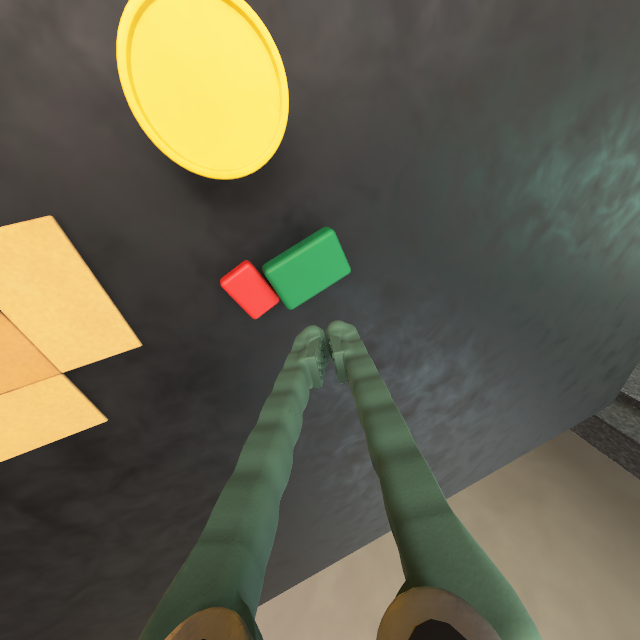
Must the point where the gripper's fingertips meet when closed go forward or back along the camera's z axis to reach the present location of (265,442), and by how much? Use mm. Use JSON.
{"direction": "back", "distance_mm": 87}

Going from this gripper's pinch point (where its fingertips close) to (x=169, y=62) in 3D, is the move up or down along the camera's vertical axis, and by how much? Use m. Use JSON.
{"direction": "up", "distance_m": 0.173}

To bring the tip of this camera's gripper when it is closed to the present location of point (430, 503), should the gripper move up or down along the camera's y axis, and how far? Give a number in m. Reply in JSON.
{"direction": "down", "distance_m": 0.024}

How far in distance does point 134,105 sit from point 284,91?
97 millimetres

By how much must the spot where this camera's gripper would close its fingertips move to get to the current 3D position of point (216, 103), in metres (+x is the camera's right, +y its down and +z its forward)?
(-0.075, -0.161, 0.012)

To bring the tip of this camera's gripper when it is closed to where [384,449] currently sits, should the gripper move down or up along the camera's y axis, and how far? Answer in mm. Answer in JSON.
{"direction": "down", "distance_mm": 21}

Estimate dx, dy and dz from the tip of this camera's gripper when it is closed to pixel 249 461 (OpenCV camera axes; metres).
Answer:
(-0.026, 0.027, -0.092)

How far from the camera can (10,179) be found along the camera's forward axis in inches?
8.19

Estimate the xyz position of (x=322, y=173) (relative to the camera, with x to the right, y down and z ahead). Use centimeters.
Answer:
(0.3, -15.3, 28.5)

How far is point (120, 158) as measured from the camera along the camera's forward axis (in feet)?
0.74

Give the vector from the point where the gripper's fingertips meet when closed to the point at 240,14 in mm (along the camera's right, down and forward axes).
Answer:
(-54, -204, -4)

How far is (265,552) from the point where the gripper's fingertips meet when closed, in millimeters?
117

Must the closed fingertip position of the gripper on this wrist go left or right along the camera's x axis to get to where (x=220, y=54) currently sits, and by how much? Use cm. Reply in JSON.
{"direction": "left", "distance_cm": 6.8}

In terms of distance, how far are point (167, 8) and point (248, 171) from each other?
0.296ft

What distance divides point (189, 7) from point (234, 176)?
3.50 inches

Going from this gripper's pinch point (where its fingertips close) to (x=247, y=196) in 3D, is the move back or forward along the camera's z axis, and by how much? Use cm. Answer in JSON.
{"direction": "forward", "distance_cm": 9.7}

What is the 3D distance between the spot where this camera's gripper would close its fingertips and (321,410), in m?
0.32

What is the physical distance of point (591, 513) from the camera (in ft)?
6.86

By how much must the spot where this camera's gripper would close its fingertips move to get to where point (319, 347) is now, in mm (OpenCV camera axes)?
(-5, 1, -21)

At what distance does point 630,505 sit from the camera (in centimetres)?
208.9
